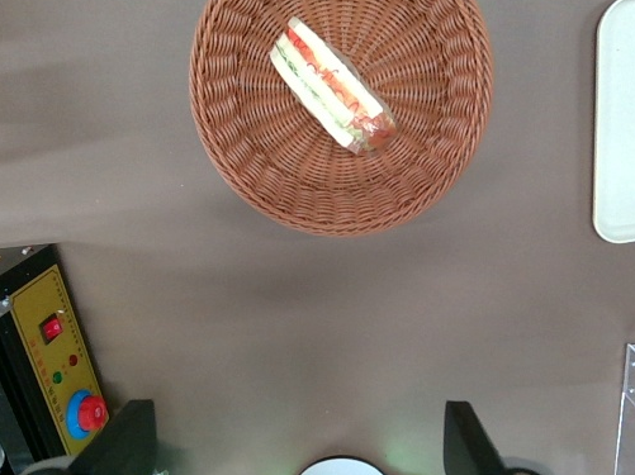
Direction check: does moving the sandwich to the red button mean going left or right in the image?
Left.
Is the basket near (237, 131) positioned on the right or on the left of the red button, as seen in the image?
Right.
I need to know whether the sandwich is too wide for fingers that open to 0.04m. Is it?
Yep.
